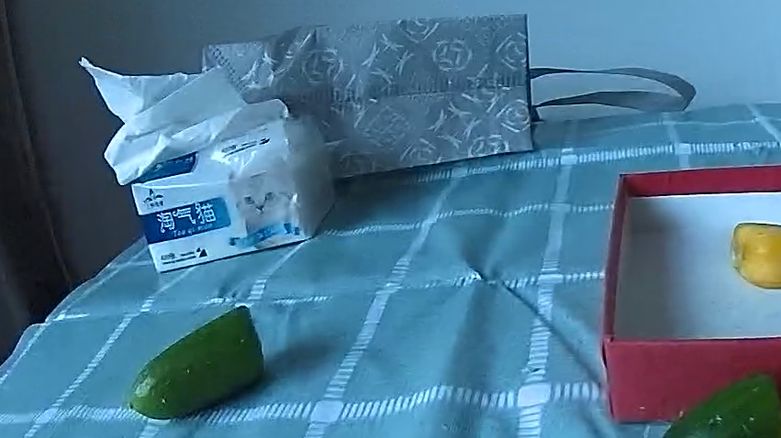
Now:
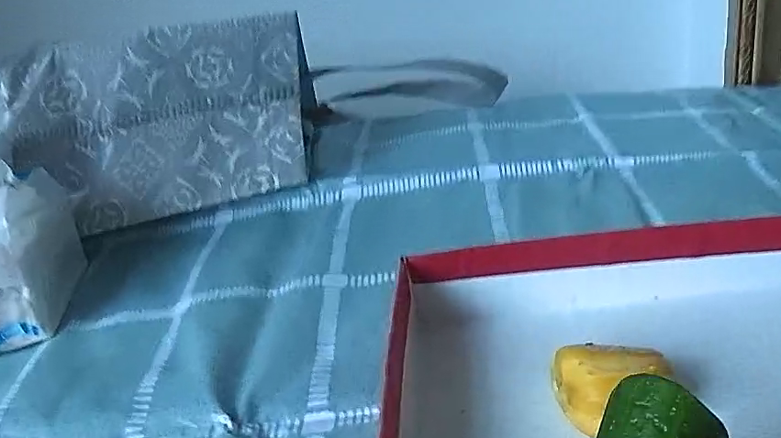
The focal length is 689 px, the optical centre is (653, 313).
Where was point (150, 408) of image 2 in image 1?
[408, 271]
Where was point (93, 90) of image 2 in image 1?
[349, 65]
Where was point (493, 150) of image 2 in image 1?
[684, 136]
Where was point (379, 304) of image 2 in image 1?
[597, 220]
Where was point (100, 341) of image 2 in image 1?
[356, 240]
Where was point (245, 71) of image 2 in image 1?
[482, 61]
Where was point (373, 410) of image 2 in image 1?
[594, 273]
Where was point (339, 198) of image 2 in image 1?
[558, 162]
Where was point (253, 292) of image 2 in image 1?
[492, 212]
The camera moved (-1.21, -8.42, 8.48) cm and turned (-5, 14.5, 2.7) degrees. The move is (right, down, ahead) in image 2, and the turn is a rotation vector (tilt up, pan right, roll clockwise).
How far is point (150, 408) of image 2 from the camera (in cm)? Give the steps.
Same point in image 1: (408, 271)
Lens distortion: too large to triangulate
Depth by eye ≈ 23.1 cm
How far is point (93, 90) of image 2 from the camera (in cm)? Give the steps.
Same point in image 1: (349, 65)
Lens distortion: too large to triangulate
Depth by eye ≈ 31.4 cm
